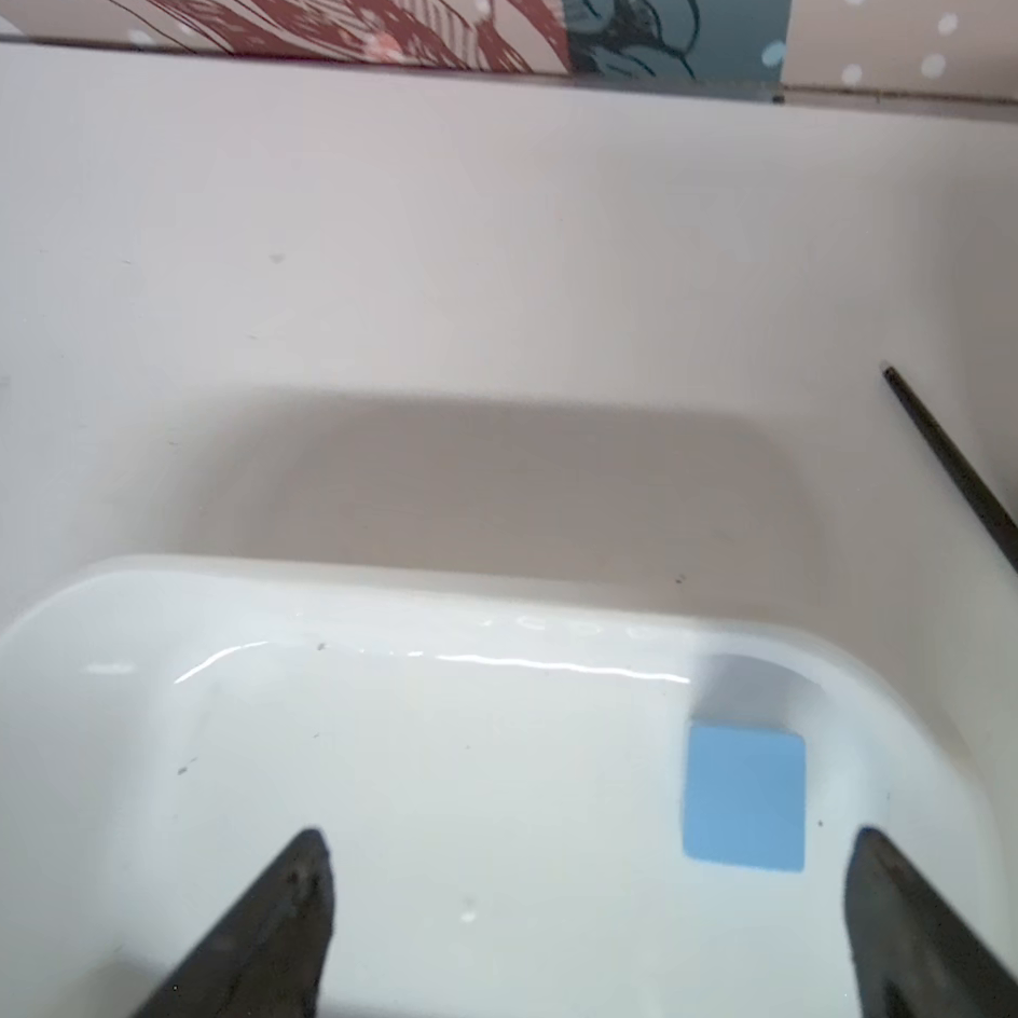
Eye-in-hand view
Prompt: How broad is the blue block at (743, 776)?
Response: 3.0 cm

Prompt: From where this photo was taken, how far away is the white tray at (204, 705)?
Response: I'd estimate 23.2 cm.

Prompt: distance from the white tray at (204, 705) to the blue block at (743, 776)?
Response: Best guess: 16.9 cm.

